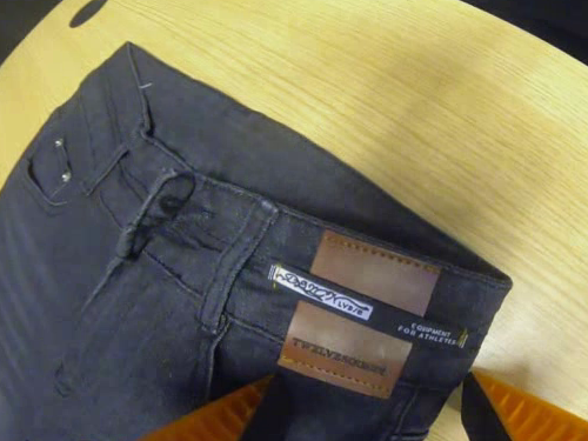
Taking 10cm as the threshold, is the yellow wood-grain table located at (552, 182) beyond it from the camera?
Yes.
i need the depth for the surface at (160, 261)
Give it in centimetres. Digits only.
17.0
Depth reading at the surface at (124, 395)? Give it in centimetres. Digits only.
15.5
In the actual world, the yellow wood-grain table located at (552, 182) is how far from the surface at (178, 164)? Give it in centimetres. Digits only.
17.9
